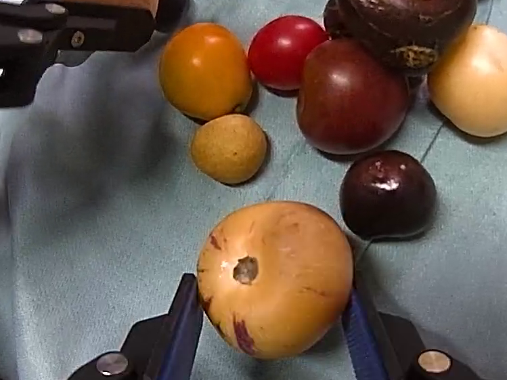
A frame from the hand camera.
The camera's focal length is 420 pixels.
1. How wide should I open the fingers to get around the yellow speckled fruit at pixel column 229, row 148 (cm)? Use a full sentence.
In reality, the yellow speckled fruit at pixel column 229, row 148 is 2.7 centimetres wide.
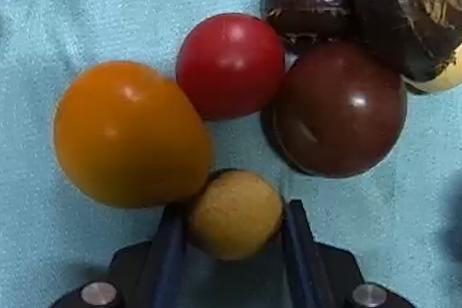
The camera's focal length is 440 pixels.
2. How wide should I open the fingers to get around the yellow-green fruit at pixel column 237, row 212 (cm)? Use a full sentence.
In reality, the yellow-green fruit at pixel column 237, row 212 is 2.2 centimetres wide.
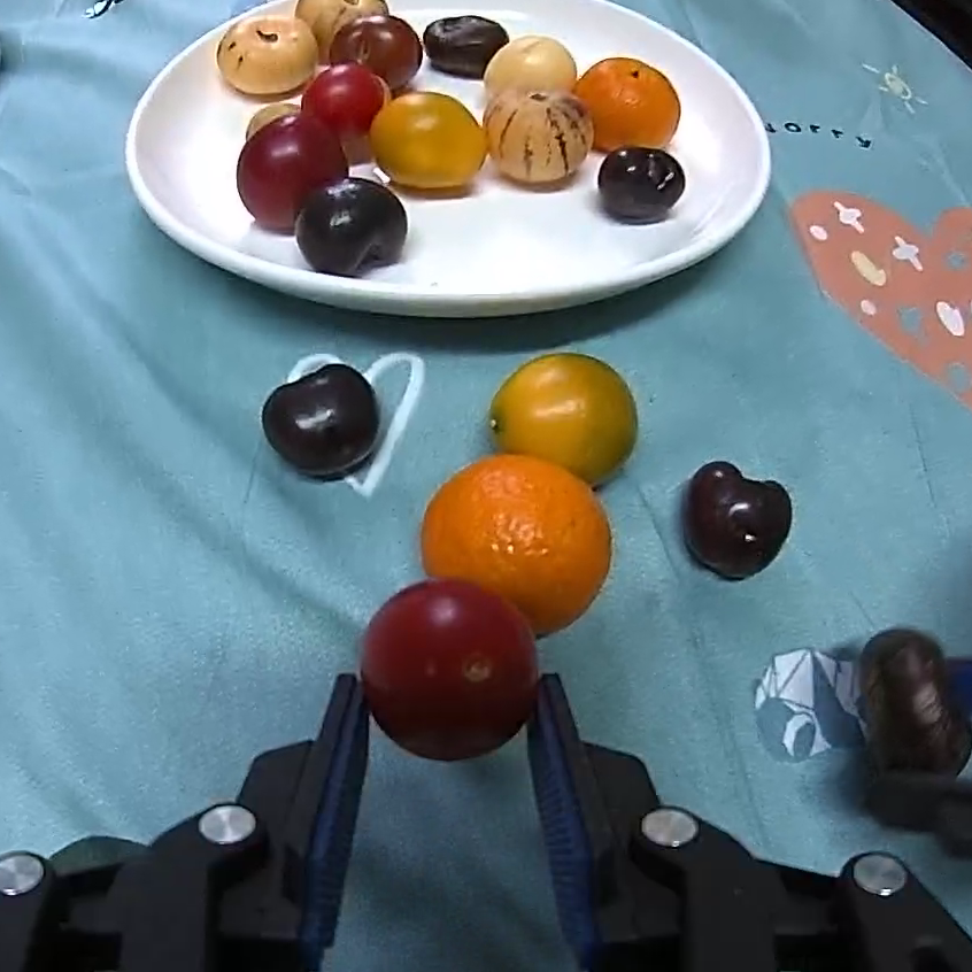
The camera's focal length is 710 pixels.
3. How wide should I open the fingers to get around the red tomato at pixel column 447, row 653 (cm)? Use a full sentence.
In reality, the red tomato at pixel column 447, row 653 is 2.8 centimetres wide.
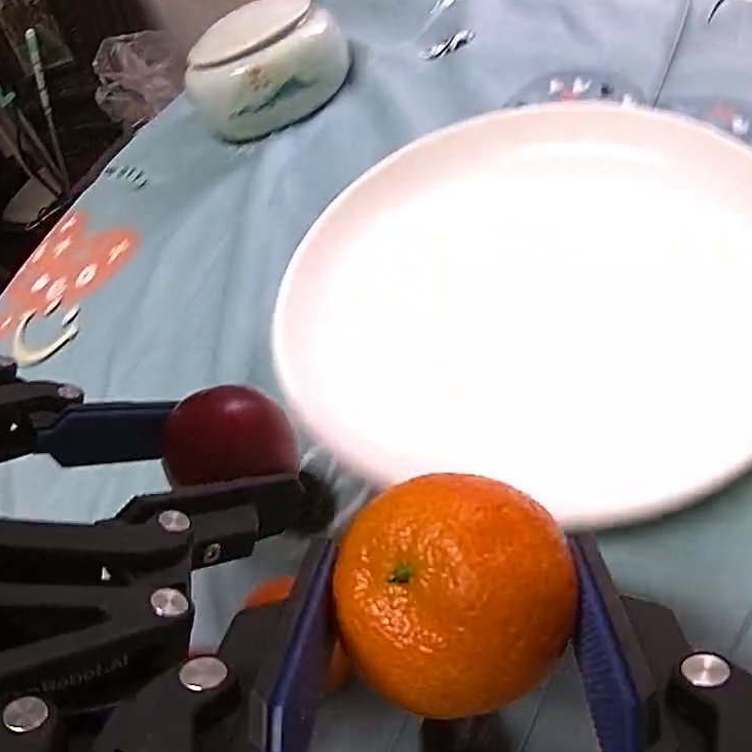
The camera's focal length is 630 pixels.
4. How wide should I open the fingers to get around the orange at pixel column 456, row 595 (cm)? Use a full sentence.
In reality, the orange at pixel column 456, row 595 is 4.1 centimetres wide.
